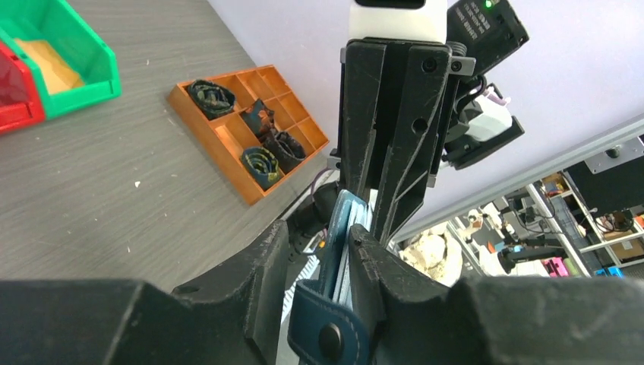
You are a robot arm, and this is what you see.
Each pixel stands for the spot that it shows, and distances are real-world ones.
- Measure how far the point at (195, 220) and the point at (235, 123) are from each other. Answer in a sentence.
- In the real scene, the point at (195, 220) and the point at (235, 123) are separated by 9.2in, point to point.
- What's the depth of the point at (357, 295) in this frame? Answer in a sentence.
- The distance between the lens and the point at (357, 295) is 4.1in.
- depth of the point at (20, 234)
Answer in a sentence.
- The distance from the camera to the point at (20, 234) comes out to 14.7in.
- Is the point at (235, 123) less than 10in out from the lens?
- No.
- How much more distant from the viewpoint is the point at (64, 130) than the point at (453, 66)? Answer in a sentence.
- The depth gap between the point at (453, 66) and the farther point at (64, 130) is 10.7in.
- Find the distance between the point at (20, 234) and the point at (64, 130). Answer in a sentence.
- The point at (20, 234) and the point at (64, 130) sit about 6.3in from each other.
